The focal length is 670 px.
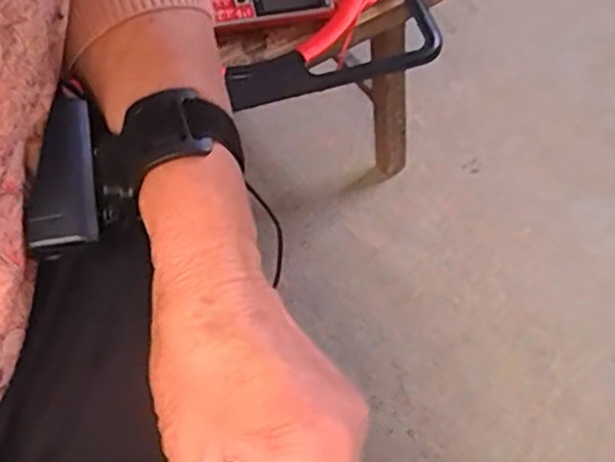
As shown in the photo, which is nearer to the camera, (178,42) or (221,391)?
(221,391)

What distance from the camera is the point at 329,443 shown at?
0.244m

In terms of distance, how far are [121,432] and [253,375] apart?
4.17 inches

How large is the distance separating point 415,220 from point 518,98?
0.914ft

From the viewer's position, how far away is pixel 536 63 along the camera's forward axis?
111.9cm

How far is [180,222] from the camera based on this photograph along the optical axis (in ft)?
0.875

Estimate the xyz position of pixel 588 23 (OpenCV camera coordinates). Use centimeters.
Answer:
(50.3, -37.7, 126.9)

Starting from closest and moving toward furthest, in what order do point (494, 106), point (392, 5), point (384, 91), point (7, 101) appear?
point (7, 101)
point (392, 5)
point (384, 91)
point (494, 106)

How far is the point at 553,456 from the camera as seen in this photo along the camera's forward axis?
2.647ft

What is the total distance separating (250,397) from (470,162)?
0.780m

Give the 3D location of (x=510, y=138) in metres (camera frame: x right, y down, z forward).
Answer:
(0.286, -0.133, 0.997)

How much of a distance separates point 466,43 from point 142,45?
2.947 ft

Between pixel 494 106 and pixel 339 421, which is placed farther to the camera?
pixel 494 106

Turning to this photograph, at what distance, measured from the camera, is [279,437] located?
0.244 m

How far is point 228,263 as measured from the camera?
26.9 cm

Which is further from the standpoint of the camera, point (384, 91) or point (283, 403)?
point (384, 91)

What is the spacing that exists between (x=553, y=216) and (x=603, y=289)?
0.368ft

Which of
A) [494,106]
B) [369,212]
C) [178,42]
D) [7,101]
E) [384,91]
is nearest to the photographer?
[7,101]

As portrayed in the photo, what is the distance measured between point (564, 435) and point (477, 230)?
0.861ft

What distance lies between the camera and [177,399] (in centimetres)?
25.3

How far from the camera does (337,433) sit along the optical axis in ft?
0.803

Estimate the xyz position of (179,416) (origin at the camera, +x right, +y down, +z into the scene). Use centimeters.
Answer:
(-4.9, 7.0, 25.4)

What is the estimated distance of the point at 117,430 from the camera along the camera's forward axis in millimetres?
315
